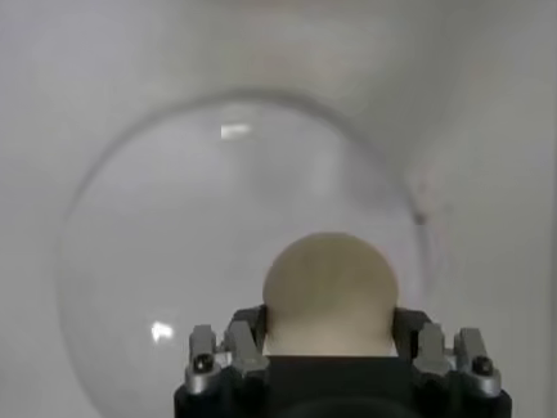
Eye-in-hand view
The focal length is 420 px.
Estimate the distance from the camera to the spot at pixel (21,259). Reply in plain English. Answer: It's 36.4 centimetres away.
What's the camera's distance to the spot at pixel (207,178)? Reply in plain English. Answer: Approximately 37.6 centimetres.
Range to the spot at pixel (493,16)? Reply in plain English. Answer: Approximately 41.0 centimetres.
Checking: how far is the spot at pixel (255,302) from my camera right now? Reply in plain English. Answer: About 37.3 centimetres from the camera.
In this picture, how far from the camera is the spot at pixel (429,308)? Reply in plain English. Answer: 38.5 centimetres or so.
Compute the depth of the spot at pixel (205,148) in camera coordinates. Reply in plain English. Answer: Looks like 37.6 centimetres.
